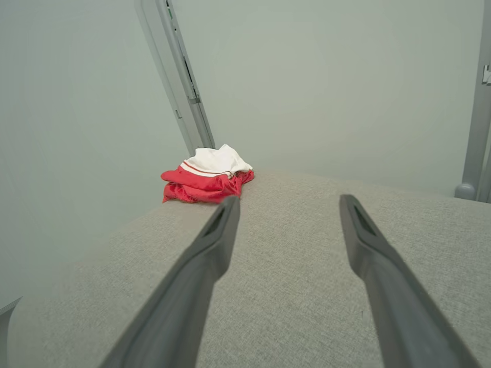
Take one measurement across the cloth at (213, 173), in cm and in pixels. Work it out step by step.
Actual size ≈ 18.1 cm
Edges: (168, 181), (252, 168)
Apparent size = √((252 - 168)² + (181 - 168)²) = 85 px
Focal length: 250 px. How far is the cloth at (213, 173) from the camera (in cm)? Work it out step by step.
Depth = focal length · actual size / apparent size = 250 · 18.1 / 85 = 53.2 cm
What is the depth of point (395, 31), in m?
0.551
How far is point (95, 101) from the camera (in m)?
0.835
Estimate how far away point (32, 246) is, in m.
0.769
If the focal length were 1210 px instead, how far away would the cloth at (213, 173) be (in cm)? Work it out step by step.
Depth = focal length · actual size / apparent size = 1210 · 18.1 / 85 = 257.7 cm
